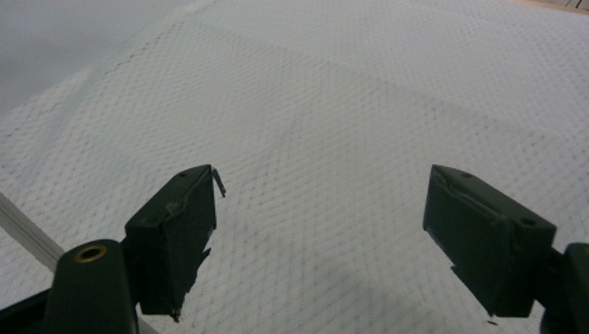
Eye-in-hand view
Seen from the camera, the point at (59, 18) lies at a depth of 33.6 centimetres.
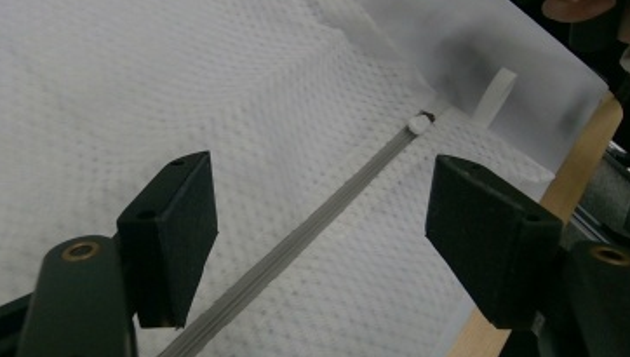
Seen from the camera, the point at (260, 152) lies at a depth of 20.2 centimetres.
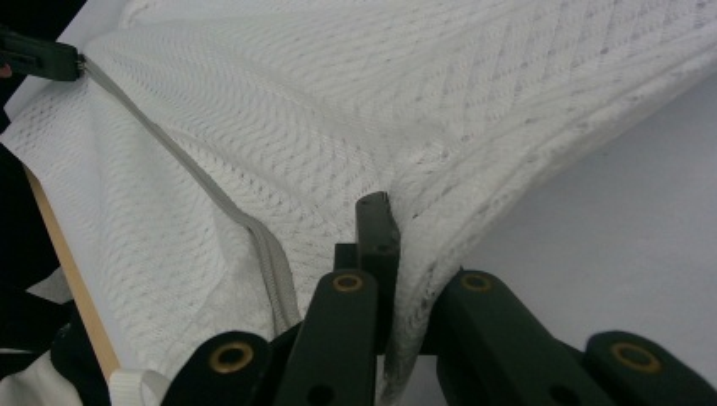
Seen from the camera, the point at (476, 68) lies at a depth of 13.5 centimetres.
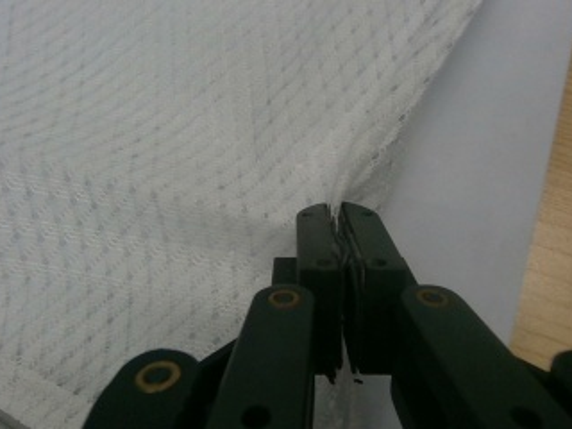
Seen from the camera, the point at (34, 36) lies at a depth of 16.7 centimetres.
